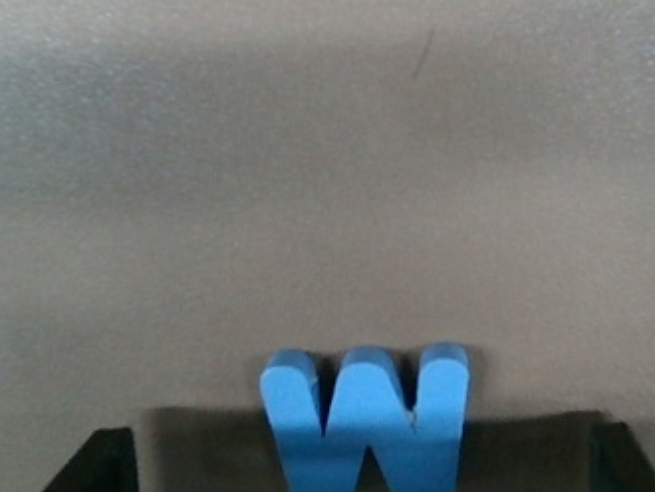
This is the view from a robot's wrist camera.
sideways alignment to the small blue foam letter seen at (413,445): Right: 10mm
